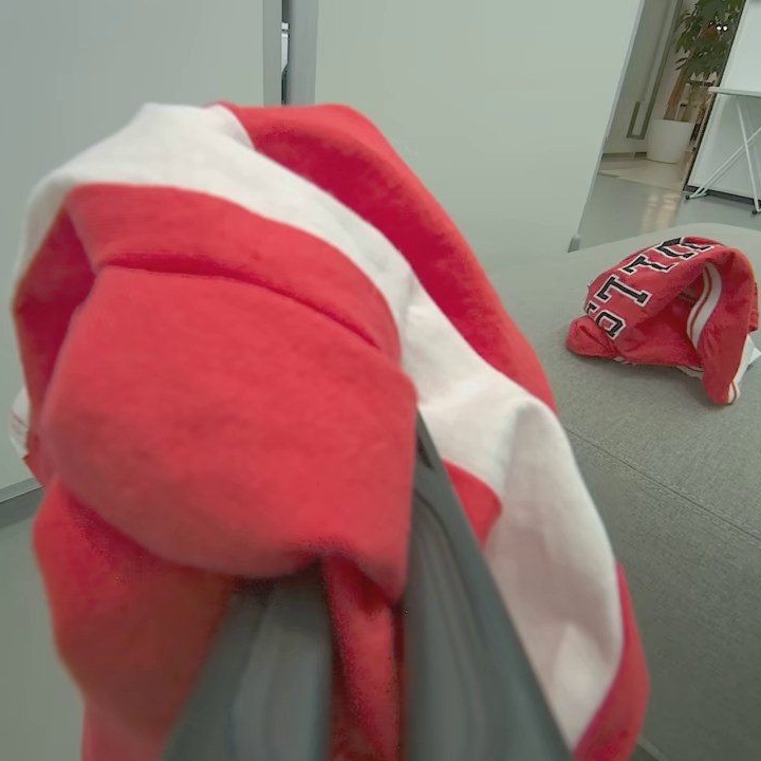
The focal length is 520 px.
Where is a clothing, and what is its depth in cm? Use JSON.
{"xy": [671, 304], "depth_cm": 43.3}
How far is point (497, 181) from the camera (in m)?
1.04
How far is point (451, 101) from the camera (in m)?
0.87
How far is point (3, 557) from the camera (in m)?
0.63
